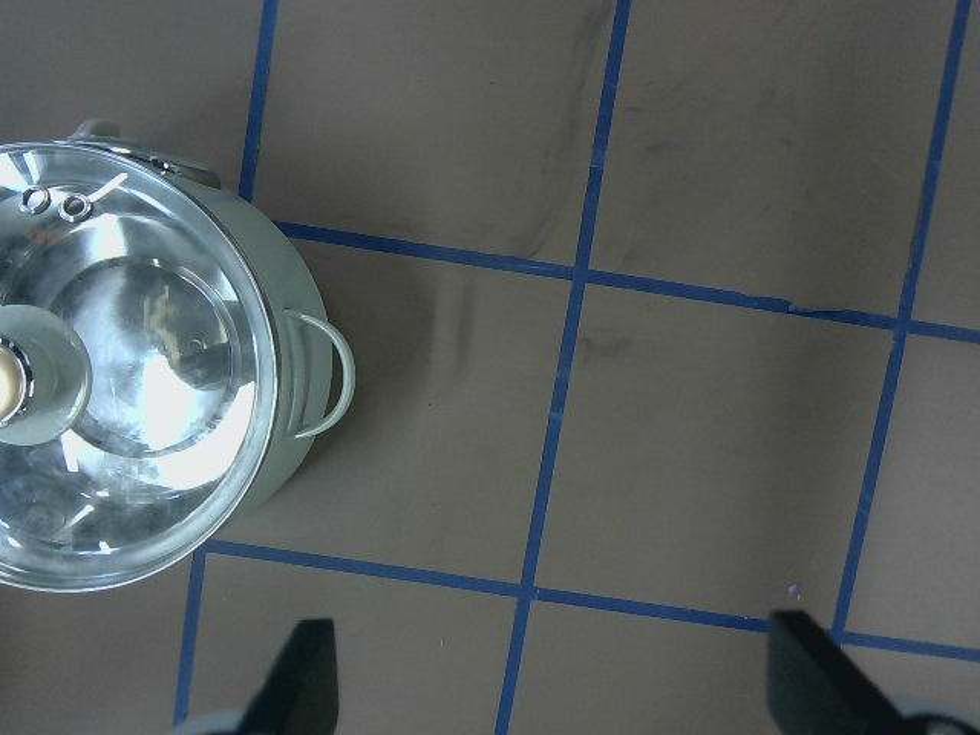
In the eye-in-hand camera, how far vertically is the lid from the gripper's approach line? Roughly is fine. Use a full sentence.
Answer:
To line the gripper up with the lid in its own frame, it must move 22 mm up.
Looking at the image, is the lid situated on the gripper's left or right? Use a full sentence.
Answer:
To grasp the lid, the jaws have to slide left.
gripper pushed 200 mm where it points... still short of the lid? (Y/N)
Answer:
Y
